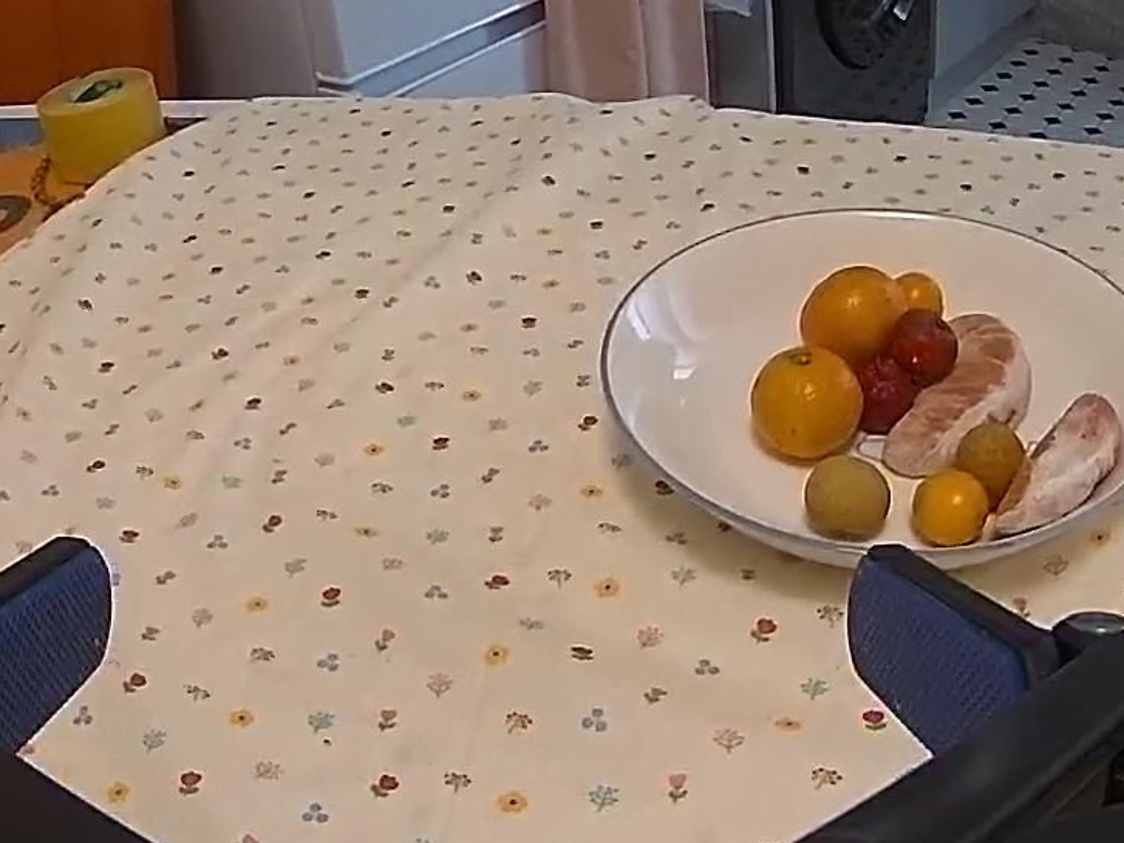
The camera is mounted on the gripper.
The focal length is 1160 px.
[INFO] the large orange at pixel [806, 395] width (millimeters): 39
[INFO] closest to lens, the white plate or the yellow tape roll: white plate
[INFO] the large orange at pixel [806, 395] distance to camera (millimeters): 382
